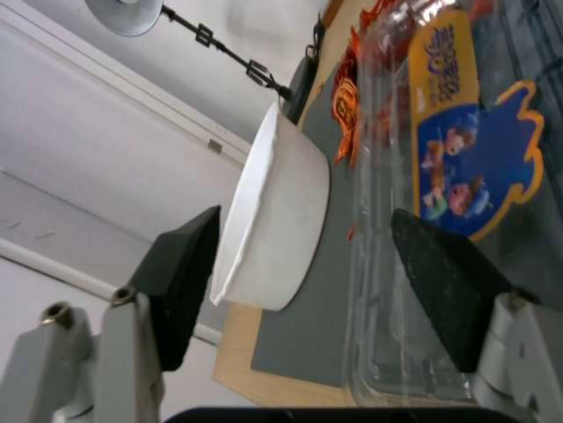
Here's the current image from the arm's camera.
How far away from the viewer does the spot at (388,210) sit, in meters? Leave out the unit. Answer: 0.239
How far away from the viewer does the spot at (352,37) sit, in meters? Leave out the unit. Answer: 0.361
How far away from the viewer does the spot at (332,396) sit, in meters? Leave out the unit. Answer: 0.236
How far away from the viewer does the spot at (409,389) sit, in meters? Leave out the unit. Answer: 0.170
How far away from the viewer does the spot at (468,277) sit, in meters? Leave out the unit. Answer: 0.090
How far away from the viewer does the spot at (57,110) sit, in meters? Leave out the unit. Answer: 0.885
